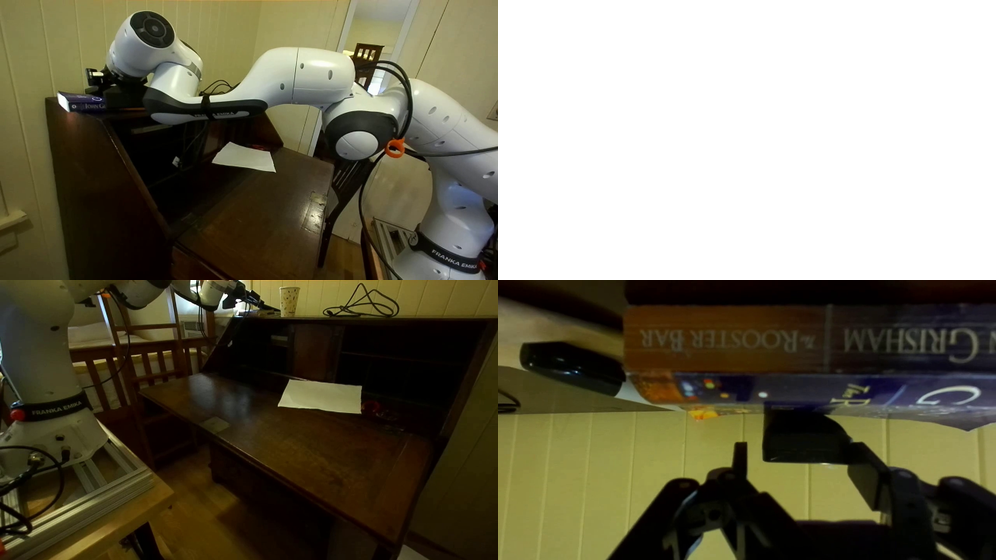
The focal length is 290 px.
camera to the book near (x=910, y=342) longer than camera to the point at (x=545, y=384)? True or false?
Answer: False.
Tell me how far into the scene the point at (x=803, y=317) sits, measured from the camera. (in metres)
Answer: Measured from the camera, the point at (x=803, y=317) is 0.101 m away.
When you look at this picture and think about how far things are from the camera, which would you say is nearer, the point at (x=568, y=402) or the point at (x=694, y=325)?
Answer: Of the point at (x=568, y=402) and the point at (x=694, y=325), nearest the camera position is the point at (x=694, y=325).
